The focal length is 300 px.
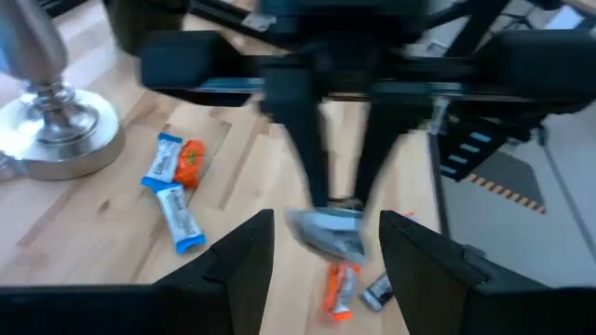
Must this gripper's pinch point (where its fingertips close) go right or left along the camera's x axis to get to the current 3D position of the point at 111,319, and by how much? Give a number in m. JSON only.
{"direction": "left", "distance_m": 0.033}

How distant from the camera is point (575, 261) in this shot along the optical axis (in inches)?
70.40

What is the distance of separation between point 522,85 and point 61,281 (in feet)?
1.267

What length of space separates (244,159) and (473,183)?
195.4 centimetres

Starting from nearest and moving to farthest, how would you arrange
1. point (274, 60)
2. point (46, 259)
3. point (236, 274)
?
point (236, 274) < point (274, 60) < point (46, 259)

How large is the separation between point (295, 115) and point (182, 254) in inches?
10.68

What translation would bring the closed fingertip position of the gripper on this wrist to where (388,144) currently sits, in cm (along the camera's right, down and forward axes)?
(2.8, -3.0, 2.1)

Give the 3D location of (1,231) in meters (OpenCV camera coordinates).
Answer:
(-0.300, 0.061, 0.300)

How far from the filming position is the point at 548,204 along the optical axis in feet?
6.790

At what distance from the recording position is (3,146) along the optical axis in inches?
12.71

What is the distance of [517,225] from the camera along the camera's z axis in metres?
1.839

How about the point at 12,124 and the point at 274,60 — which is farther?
the point at 12,124

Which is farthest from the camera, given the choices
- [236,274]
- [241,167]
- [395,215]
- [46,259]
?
[241,167]

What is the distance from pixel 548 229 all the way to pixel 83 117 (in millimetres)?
2443

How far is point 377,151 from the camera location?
0.433ft

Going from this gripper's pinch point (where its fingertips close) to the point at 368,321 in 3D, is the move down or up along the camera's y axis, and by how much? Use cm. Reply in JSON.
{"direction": "down", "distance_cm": 15.7}

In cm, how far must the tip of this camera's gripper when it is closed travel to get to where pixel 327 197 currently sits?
3.1

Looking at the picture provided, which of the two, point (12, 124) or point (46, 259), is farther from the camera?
point (12, 124)

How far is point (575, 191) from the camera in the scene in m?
2.257

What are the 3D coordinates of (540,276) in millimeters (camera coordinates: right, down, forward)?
(1311, 582, 1629)

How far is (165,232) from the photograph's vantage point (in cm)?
34.6

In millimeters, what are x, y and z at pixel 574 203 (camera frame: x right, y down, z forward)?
(1980, 239, 2159)

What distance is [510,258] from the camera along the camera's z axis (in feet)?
5.415

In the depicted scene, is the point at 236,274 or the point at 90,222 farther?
the point at 90,222

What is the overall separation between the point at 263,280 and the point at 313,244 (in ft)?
0.089

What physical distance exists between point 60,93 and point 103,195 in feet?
0.400

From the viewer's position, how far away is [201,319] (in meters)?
0.046
